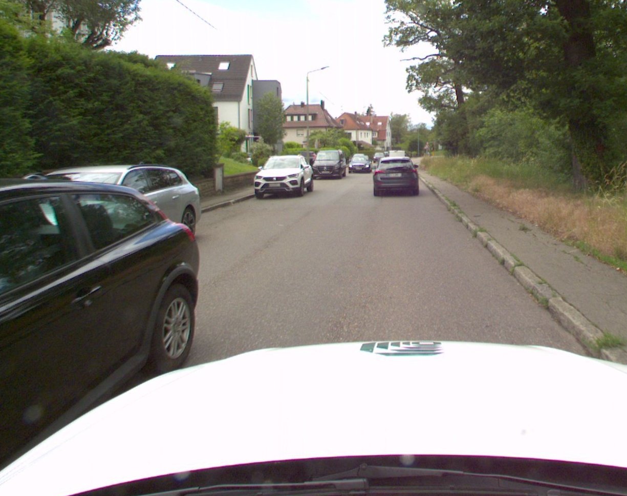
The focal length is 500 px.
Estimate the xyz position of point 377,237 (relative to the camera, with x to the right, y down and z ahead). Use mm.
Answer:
(1307, -199, 9716)

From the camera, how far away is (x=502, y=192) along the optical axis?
14.7 meters

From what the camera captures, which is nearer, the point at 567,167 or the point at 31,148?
the point at 31,148

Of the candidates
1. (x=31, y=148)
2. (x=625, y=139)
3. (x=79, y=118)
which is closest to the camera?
(x=31, y=148)

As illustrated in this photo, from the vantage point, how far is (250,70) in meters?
60.5

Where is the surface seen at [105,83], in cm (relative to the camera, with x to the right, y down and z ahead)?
(-497, -399, 1256)

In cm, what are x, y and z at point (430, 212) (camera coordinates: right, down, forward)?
(326, -92, 1338)

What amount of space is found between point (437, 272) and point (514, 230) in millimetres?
3372

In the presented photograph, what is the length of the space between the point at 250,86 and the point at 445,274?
192ft

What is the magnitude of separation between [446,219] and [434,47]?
226 inches

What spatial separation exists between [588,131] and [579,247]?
7.62m

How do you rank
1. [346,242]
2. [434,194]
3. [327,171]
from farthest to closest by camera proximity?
[327,171] > [434,194] > [346,242]

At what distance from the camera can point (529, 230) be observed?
8.95 meters

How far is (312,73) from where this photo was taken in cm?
3812

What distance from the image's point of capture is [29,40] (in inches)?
429

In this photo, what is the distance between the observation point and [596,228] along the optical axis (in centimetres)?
715

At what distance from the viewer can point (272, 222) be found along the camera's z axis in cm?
1253

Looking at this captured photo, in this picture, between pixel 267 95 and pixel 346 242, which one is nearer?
pixel 346 242

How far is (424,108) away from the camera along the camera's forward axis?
163 ft

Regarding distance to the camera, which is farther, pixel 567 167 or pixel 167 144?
pixel 567 167

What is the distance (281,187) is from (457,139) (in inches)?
1337

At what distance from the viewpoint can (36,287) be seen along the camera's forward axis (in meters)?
3.00

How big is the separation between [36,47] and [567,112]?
41.1 feet
